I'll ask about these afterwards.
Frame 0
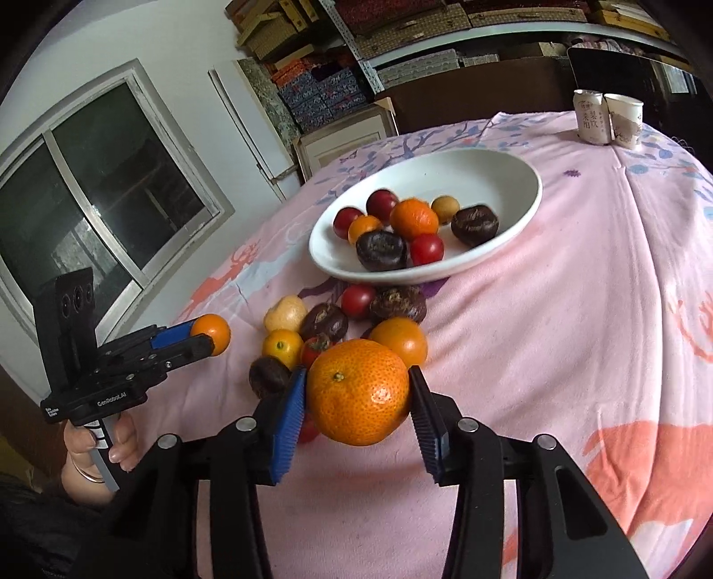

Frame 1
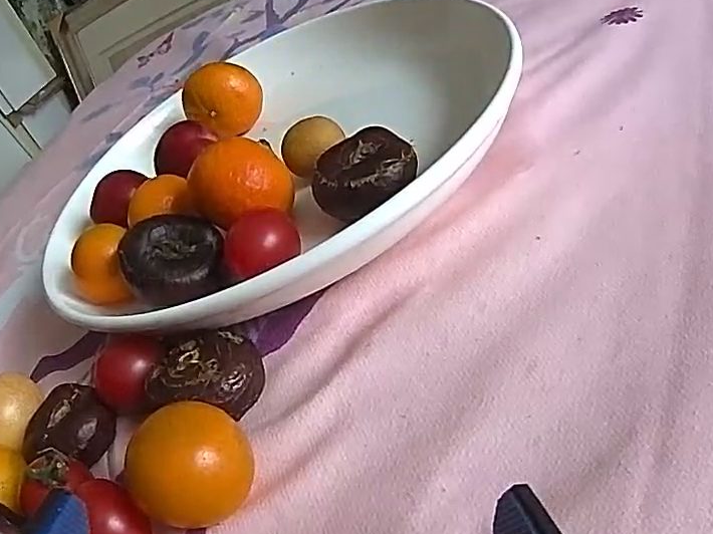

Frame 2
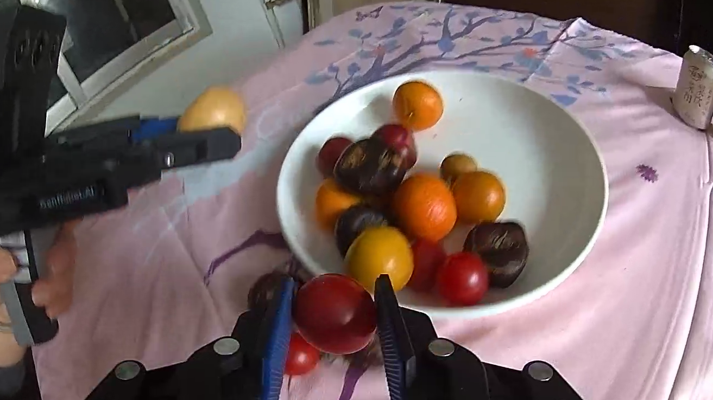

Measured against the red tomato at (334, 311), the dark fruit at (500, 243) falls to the right in the image.
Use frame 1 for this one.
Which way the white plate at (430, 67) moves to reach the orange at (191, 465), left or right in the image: left.
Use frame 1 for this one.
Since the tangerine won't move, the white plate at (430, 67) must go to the left in the image to meet it.
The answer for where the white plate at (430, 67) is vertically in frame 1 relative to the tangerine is up.
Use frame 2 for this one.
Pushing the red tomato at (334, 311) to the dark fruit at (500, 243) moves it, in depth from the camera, farther
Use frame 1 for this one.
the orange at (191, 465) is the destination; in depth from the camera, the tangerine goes closer
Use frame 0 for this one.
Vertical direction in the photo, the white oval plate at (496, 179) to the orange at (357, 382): down.
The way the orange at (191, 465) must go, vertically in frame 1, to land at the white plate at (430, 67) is up.
